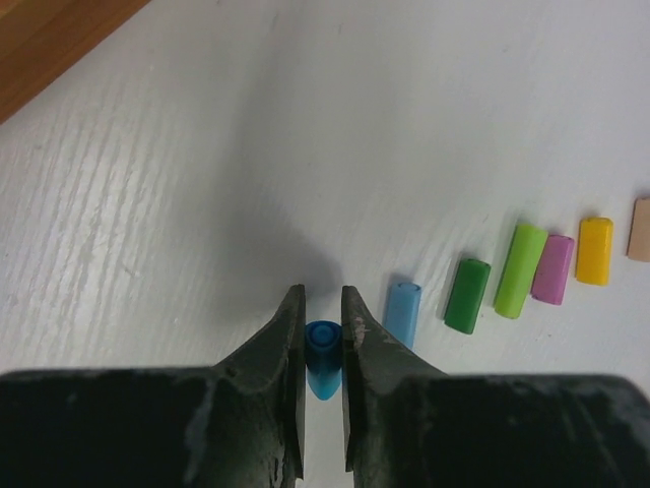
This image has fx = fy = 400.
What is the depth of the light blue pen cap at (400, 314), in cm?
15.5
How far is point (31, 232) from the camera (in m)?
0.118
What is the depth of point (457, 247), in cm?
16.5
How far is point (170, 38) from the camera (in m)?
0.115
